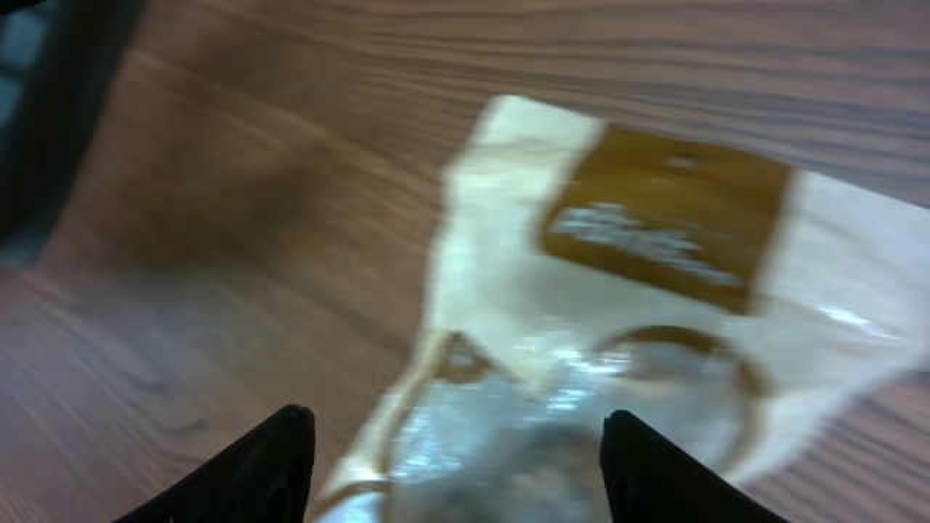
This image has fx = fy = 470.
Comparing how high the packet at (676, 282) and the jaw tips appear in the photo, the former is higher.
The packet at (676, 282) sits 91mm from the gripper's fingertips.
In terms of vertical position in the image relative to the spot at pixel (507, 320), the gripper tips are further down.
